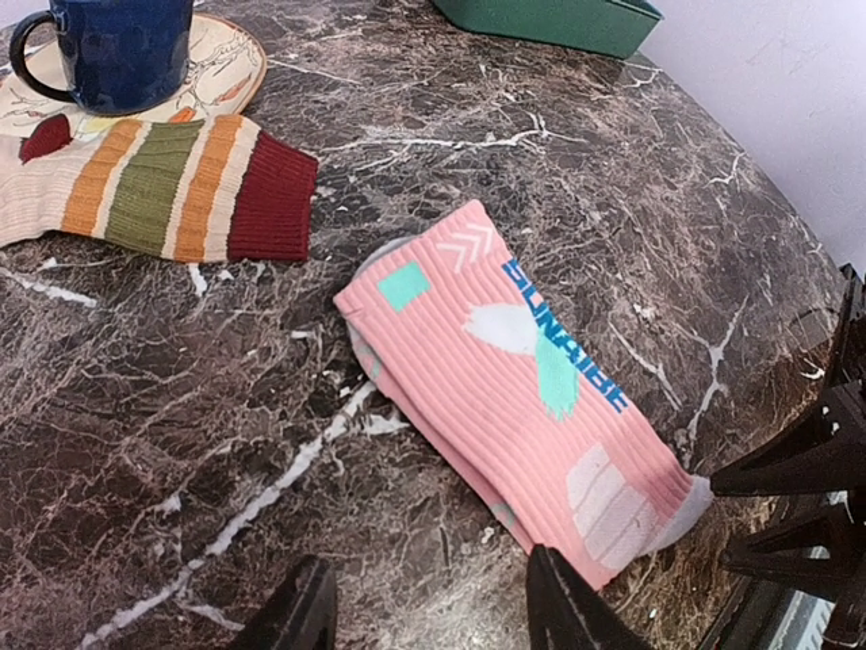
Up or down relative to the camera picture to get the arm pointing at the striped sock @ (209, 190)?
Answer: up
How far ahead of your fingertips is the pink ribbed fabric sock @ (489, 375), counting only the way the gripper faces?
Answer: 11.4 centimetres
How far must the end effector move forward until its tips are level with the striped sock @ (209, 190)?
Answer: 15.7 centimetres
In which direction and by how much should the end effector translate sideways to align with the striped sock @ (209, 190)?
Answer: left 10.8 centimetres
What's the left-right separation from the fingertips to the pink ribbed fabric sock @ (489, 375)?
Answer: right 2.7 centimetres
